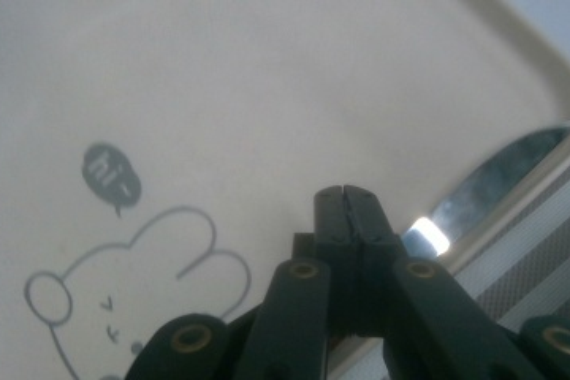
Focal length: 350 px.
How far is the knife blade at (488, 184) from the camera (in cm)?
14.5
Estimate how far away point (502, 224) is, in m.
0.135
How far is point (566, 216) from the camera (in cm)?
14.6
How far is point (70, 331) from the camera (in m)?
0.132
